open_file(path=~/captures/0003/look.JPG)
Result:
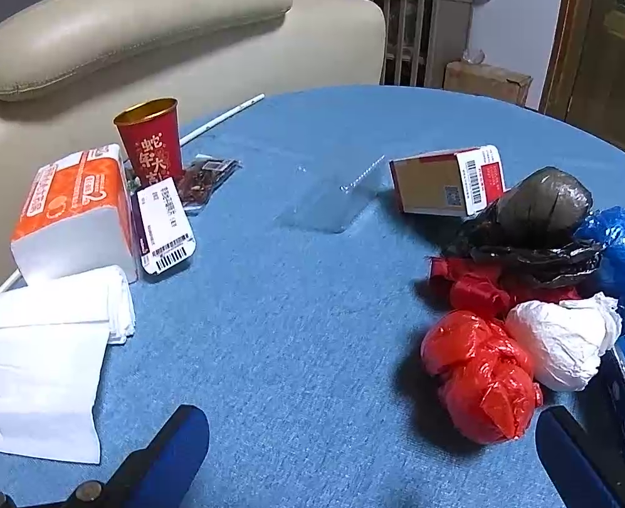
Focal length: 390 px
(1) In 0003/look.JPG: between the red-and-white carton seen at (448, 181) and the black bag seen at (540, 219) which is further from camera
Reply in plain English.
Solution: Looking at the red-and-white carton seen at (448, 181) and the black bag seen at (540, 219), the one further back is the red-and-white carton.
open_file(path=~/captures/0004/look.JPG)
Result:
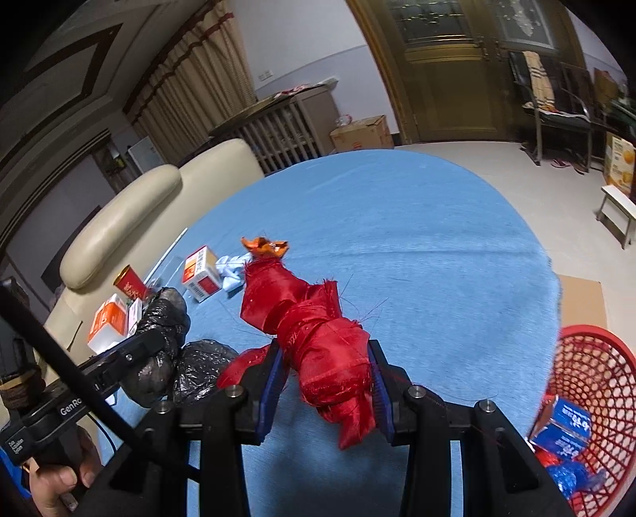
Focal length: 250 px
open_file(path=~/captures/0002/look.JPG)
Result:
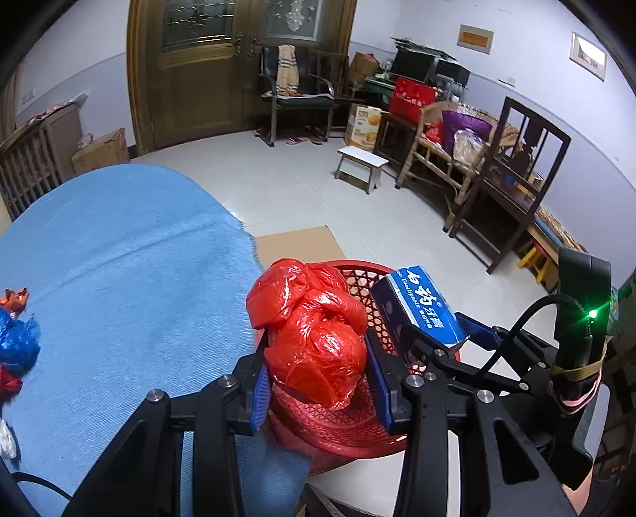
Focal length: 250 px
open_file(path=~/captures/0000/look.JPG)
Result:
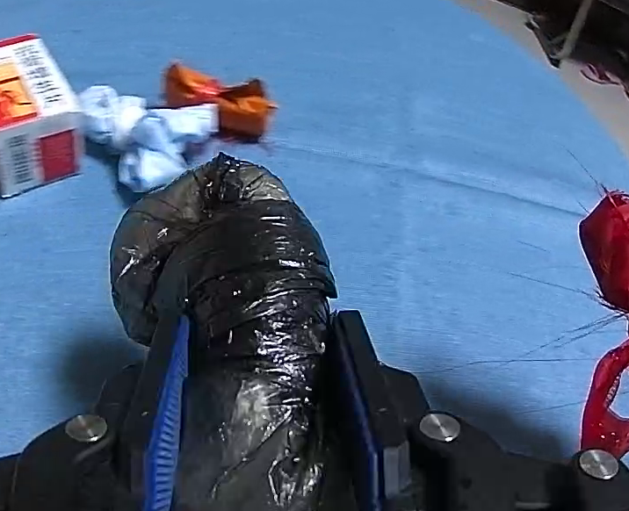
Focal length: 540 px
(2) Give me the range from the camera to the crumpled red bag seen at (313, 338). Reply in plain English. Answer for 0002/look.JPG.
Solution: By my estimate, the crumpled red bag seen at (313, 338) is 4 inches from the camera.
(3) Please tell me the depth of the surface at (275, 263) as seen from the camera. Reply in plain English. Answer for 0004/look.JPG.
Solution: The distance from the camera to the surface at (275, 263) is 5 inches.
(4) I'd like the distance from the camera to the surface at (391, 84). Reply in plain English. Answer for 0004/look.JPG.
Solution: From the lens, the surface at (391, 84) is about 66 inches away.
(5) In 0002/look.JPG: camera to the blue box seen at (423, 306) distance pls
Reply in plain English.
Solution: The z-distance from the camera to the blue box seen at (423, 306) is 7 inches.
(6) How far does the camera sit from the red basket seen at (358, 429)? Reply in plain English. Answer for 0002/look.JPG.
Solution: The red basket seen at (358, 429) appears at a camera distance of 11 inches.
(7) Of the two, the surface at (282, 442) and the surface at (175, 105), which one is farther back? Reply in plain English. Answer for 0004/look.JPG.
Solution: Comparing how far the surface at (282, 442) and the surface at (175, 105) are from the camera, the farther is the surface at (175, 105).
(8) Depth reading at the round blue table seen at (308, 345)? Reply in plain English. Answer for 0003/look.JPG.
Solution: The camera's distance to the round blue table seen at (308, 345) comes out to 9 inches.
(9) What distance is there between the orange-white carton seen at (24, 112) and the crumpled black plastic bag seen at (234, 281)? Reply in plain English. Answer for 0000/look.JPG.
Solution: The distance separating the orange-white carton seen at (24, 112) and the crumpled black plastic bag seen at (234, 281) is roughly 7 inches.
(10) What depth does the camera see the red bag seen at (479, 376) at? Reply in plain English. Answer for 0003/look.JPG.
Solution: The red bag seen at (479, 376) lies at roughly 6 inches from the camera.
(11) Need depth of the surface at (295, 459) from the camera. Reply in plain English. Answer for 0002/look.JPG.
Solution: The camera sees the surface at (295, 459) at a depth of 8 inches.
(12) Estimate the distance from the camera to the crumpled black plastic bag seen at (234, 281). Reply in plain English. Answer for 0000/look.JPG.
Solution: The estimated depth of the crumpled black plastic bag seen at (234, 281) from the camera is 4 inches.
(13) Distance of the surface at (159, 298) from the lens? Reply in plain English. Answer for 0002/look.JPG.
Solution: The z-distance from the camera to the surface at (159, 298) is 8 inches.
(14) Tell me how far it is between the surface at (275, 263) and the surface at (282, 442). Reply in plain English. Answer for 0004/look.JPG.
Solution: Going straight from the surface at (275, 263) to the surface at (282, 442) covers 6 inches.
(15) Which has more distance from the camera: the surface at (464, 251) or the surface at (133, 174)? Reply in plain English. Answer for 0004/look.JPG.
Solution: Given the surface at (133, 174) and the surface at (464, 251), the farther one from the lens is the surface at (133, 174).
